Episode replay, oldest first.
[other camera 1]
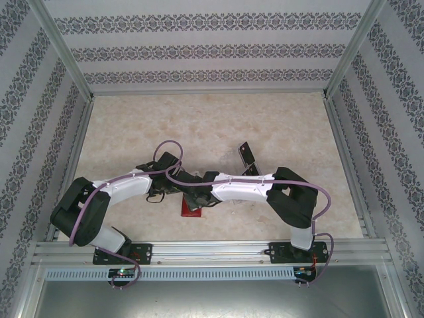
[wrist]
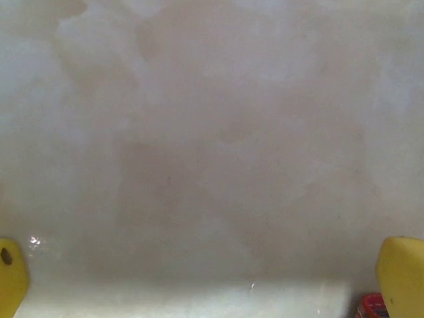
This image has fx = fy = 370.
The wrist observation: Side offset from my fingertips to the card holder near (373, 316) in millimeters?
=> right: 45 millimetres
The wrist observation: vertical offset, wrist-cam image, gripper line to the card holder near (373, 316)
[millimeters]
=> down: 14 millimetres
